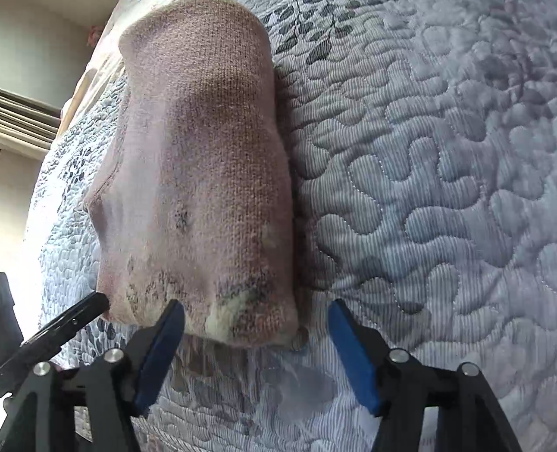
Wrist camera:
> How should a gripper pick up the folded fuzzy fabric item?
Pinch a thick fold of it gently and lift slowly, so that it doesn't snag or unfold.
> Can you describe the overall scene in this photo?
A folded, fuzzy pinkish-brown fabric item with a paler patch at its near end lies on a greyish-blue quilted cover with wavy stitching. A black gripper with blue inner finger pads reaches in from the bottom edge. Part of a pale wall with a slatted feature shows at the upper left.
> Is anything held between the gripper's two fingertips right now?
No, the fingers are open with nothing clasped between them.
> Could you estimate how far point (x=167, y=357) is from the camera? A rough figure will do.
~3 inches
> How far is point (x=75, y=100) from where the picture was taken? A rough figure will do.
~26 inches
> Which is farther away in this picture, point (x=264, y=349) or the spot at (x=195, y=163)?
Point (x=264, y=349)
